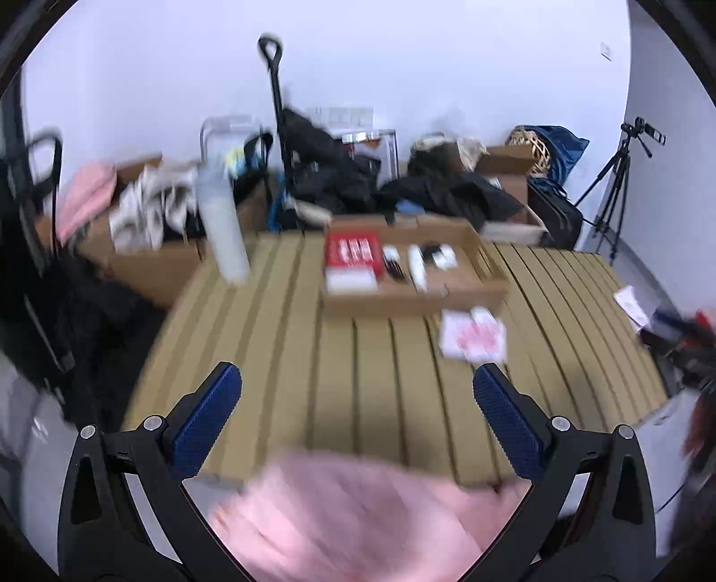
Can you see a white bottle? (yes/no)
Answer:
Yes.
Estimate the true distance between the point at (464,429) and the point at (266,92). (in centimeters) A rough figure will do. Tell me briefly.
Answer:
Roughly 116 centimetres in a straight line.
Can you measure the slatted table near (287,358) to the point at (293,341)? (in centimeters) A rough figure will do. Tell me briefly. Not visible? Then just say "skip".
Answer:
~3 centimetres
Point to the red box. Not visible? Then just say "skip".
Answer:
(354,253)
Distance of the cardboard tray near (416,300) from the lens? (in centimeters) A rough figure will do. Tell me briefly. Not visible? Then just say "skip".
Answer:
Estimated at 41 centimetres.
